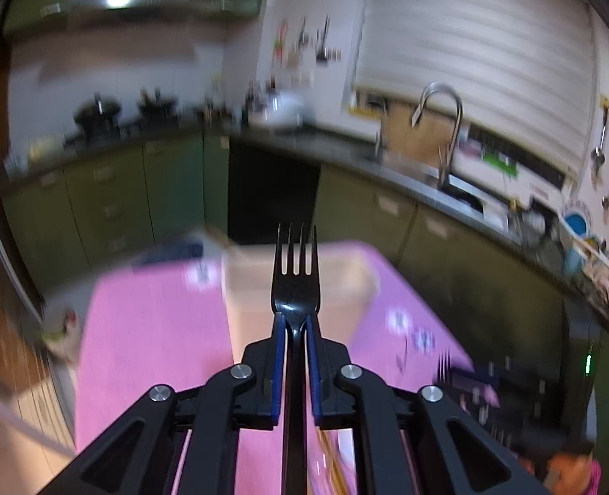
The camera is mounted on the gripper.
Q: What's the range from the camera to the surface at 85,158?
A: 0.897 m
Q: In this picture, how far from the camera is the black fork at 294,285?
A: 0.141 m
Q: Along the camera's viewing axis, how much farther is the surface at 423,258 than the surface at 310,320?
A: 0.714 m
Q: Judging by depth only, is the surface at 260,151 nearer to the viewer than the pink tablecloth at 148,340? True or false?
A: false
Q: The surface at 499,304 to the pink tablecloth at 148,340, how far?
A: 0.951 m
